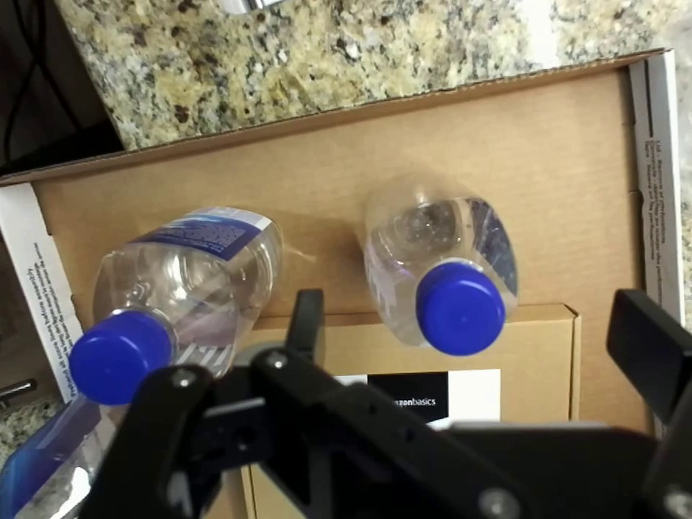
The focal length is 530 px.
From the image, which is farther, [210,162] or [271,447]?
[210,162]

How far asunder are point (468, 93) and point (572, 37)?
82mm

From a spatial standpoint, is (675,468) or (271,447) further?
(271,447)

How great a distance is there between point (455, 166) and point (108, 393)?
0.802 feet

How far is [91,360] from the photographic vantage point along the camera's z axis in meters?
0.19

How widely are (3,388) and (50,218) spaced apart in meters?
0.23

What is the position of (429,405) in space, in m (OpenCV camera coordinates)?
(0.058, 0.101, 0.361)

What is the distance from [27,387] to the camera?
482mm

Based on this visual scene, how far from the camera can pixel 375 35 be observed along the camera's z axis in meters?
0.33

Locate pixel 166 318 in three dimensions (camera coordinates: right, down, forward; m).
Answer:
(-0.071, 0.024, 0.214)

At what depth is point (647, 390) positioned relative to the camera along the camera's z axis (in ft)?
0.45

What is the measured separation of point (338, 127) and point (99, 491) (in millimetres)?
289

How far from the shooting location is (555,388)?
35.6cm

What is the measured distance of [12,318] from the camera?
1353 mm

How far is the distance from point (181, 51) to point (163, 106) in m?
0.04

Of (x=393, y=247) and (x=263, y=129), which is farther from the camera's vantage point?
(x=263, y=129)

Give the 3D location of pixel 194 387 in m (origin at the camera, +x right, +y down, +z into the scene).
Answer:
(-0.030, 0.025, 0.106)

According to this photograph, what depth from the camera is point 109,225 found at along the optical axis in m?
0.36

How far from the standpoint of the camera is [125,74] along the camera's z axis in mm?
343

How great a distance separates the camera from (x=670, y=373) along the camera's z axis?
126mm

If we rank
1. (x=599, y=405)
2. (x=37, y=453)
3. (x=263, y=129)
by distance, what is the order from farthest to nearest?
1. (x=599, y=405)
2. (x=263, y=129)
3. (x=37, y=453)

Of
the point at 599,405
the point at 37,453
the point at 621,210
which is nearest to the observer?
the point at 37,453

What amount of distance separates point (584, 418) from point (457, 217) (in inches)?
9.97
